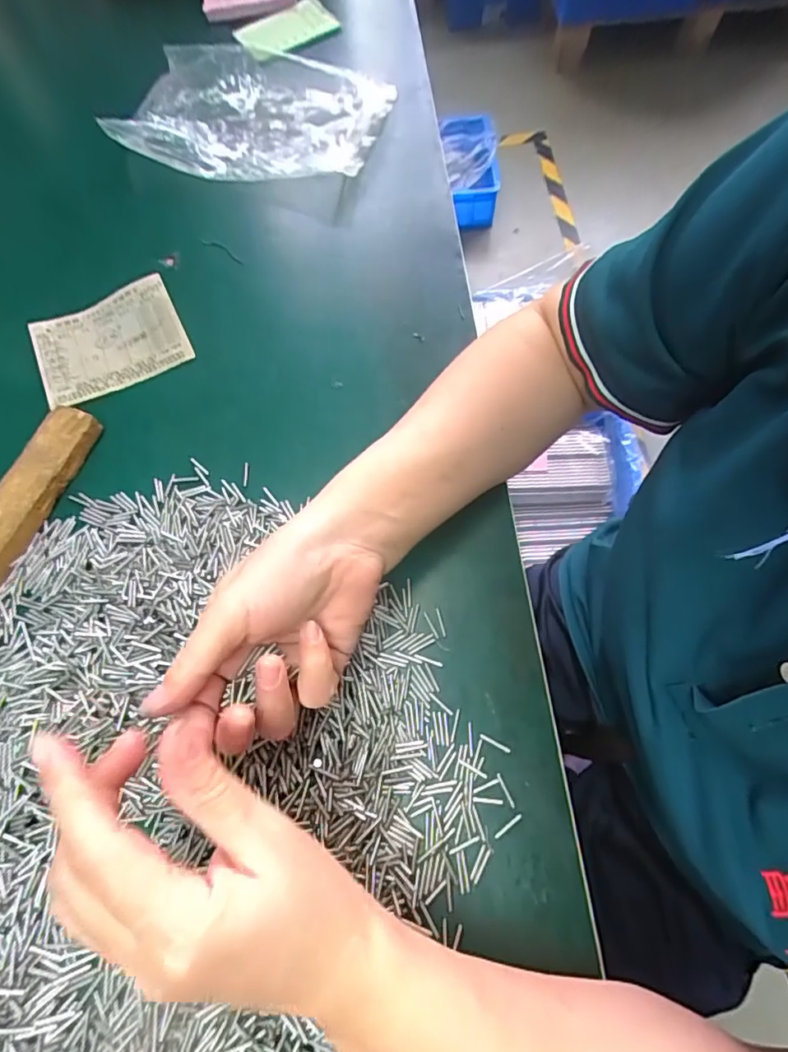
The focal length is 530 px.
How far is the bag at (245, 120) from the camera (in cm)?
48.7
